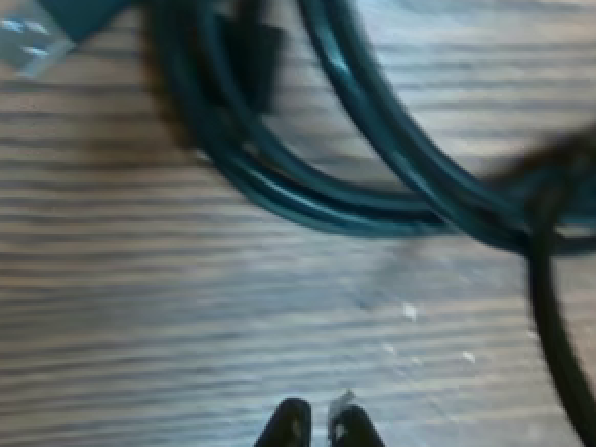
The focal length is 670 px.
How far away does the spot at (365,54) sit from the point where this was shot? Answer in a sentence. Measured from the camera, the spot at (365,54) is 125 millimeters away.
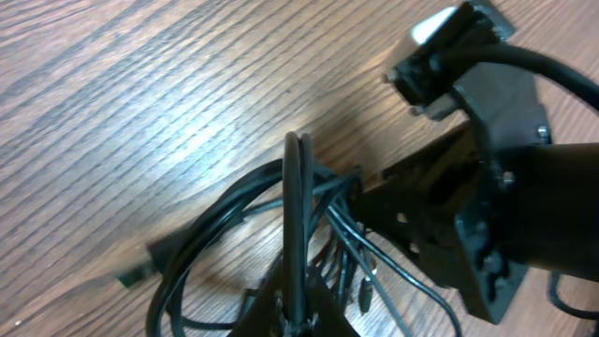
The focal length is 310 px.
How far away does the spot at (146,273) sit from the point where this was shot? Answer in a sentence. Measured from the camera, the spot at (146,273) is 175 millimeters away.
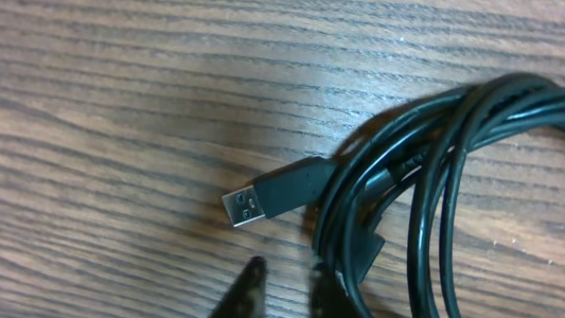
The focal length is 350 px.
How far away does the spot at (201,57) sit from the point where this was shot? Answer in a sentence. Measured from the camera, the spot at (201,57) is 124 millimeters away.
